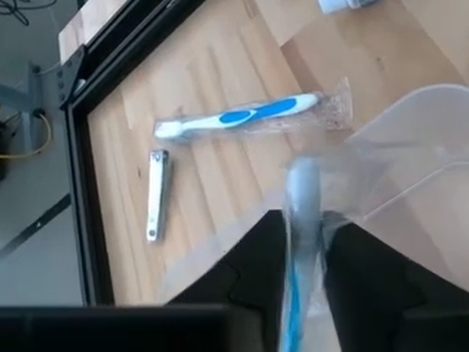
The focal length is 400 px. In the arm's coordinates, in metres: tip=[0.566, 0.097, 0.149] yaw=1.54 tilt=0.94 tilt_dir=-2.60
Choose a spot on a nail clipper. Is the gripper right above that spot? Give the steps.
Nail clipper: pixel (154, 193)
Going straight down, the gripper lands at: (446, 280)
Offset right in the picture: about -0.232 m
Offset up in the picture: about 0.090 m
Picture right, in the arm's axes = (cos(yaw), sin(yaw)) = (cos(1.54), sin(1.54)) = (0.031, 1.000)
Picture up, in the arm's axes = (-sin(yaw), cos(yaw)) = (-1.000, 0.031)
Move = offset right * picture right + offset up * picture up = -0.232 * (0.031, 1.000) + 0.090 * (-1.000, 0.031) = (-0.097, -0.229) m
Goal = tip + move = (0.566, 0.097) + (-0.097, -0.229) = (0.469, -0.132) m
Distance to move = sqrt((-0.097)^2 + (-0.229)^2) = 0.249 m
Lined up (within 0.02 m)? 0.249 >= 0.02, so no
